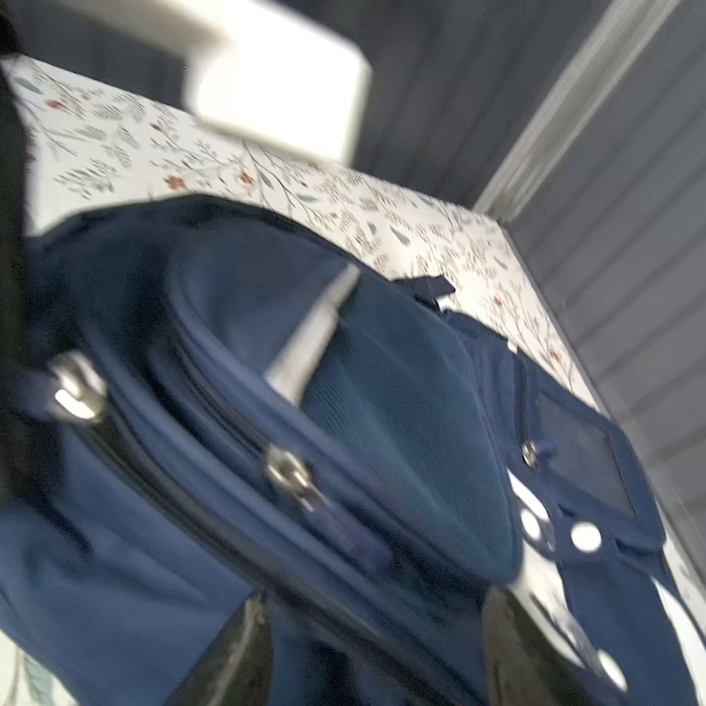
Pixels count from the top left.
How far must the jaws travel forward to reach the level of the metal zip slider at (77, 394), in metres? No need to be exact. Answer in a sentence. Moving straight along its axis, the tool tip reaches the level of the metal zip slider at (77, 394) after 0.03 meters.
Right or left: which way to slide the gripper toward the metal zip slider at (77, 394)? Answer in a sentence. Measured against the claw, the metal zip slider at (77, 394) lies left.
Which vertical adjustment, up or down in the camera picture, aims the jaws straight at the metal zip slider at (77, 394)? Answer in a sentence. In the camera picture, the vertical way to aim at the metal zip slider at (77, 394) is up.
